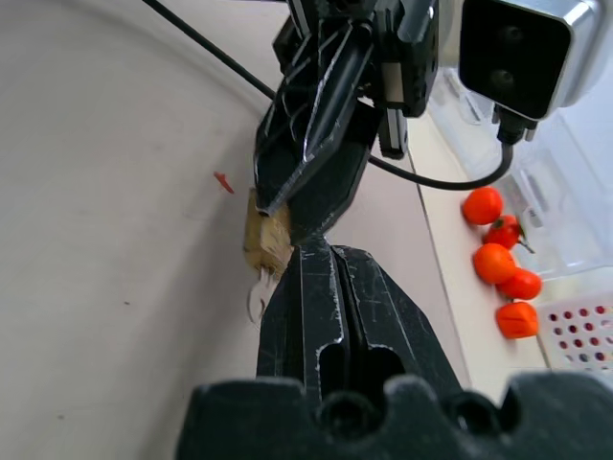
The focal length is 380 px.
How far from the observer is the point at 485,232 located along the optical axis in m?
0.420

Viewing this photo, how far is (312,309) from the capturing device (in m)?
0.067

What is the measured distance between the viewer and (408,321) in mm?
67

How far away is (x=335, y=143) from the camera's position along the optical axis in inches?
4.56

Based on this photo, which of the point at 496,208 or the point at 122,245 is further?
the point at 496,208

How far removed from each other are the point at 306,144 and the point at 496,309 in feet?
1.130

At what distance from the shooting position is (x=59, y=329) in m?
0.137

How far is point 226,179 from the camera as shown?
0.216 meters

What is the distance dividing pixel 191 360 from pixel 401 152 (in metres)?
0.134

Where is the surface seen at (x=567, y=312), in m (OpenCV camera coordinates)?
(0.279, 0.090, 0.396)

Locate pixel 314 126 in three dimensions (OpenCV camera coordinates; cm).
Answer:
(0.3, -2.9, 10.8)

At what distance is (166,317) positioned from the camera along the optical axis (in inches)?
6.47

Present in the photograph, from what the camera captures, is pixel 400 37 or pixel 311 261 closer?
pixel 311 261

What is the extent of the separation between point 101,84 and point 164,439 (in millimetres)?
168

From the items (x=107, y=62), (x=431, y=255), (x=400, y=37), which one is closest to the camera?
(x=400, y=37)

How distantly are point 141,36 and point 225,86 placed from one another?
0.179 ft

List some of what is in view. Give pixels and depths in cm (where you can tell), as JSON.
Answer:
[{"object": "padlock", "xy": [266, 233], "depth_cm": 11.0}, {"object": "key bow", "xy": [260, 292]}]

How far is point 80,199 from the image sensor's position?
160mm
